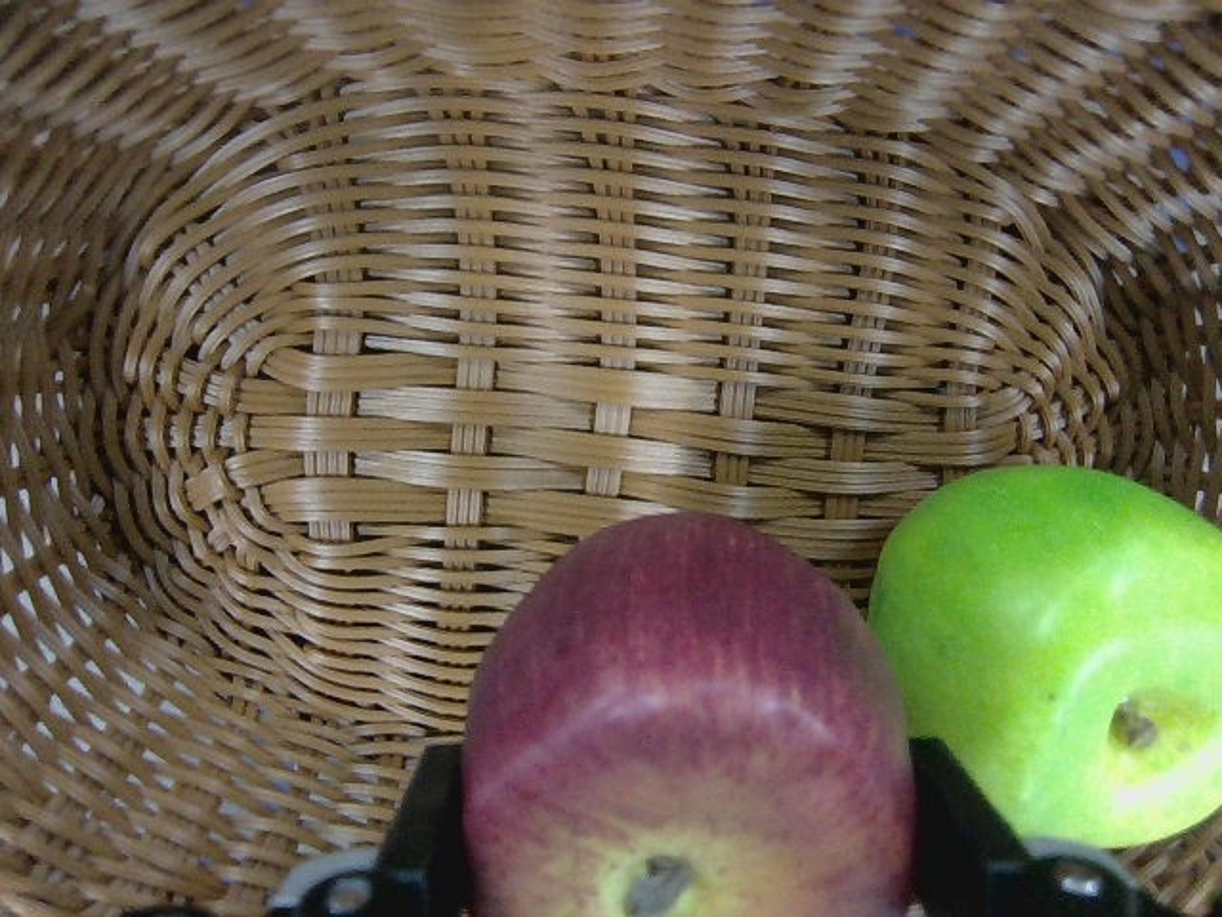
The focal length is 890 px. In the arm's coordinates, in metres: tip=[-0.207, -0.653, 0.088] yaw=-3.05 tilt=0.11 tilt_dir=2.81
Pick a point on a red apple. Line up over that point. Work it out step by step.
Red apple: pixel (690, 746)
Going straight down, the gripper lands at: (680, 778)
Error right in the image ~ -0.004 m
Error up in the image ~ 0.022 m
Image right, in the arm's axes = (cos(yaw), sin(yaw)) = (cos(-3.05), sin(-3.05)) = (-0.996, -0.091)
Image up, in the arm's axes = (-sin(yaw), cos(yaw)) = (0.091, -0.996)
Move = error right * image right + error up * image up = -0.004 * (-0.996, -0.091) + 0.022 * (0.091, -0.996) = (0.006, -0.022) m
Goal = tip + move = (-0.207, -0.653) + (0.006, -0.022) = (-0.201, -0.675) m
Length of the move = sqrt(0.006**2 + (-0.022)**2) = 0.023 m
Lined up before the move (within 0.02 m)? 0.023 >= 0.02, so no
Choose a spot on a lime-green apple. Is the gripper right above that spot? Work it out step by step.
Lime-green apple: pixel (1045, 600)
Going straight down, the gripper lands at: (680, 778)
Error right in the image ~ 0.074 m
Error up in the image ~ 0.025 m
Image right, in the arm's axes = (cos(yaw), sin(yaw)) = (cos(-3.05), sin(-3.05)) = (-0.996, -0.091)
Image up, in the arm's axes = (-sin(yaw), cos(yaw)) = (0.091, -0.996)
Move = error right * image right + error up * image up = 0.074 * (-0.996, -0.091) + 0.025 * (0.091, -0.996) = (-0.071, -0.032) m
Goal = tip + move = (-0.207, -0.653) + (-0.071, -0.032) = (-0.278, -0.685) m
Length of the move = sqrt((-0.071)**2 + (-0.032)**2) = 0.078 m
Lined up (within 0.02 m)? 0.078 >= 0.02, so no
